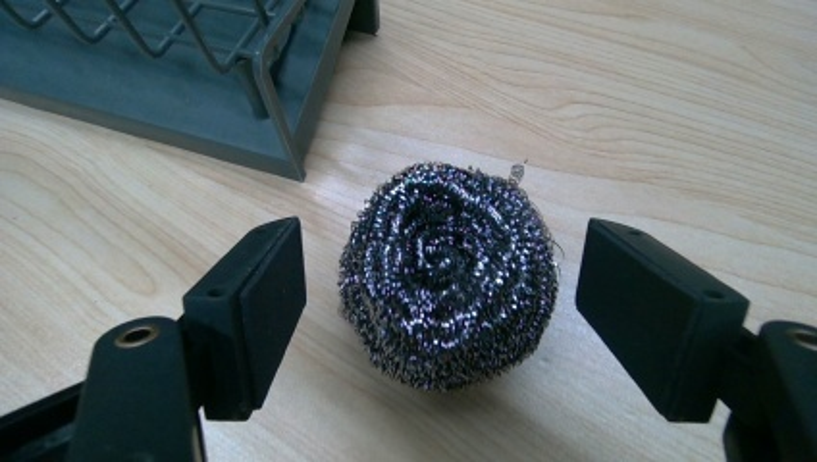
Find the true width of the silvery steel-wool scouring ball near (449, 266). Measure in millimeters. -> Somewhere near 57 millimeters.
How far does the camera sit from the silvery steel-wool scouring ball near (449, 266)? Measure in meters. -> Somewhere near 0.106 meters.
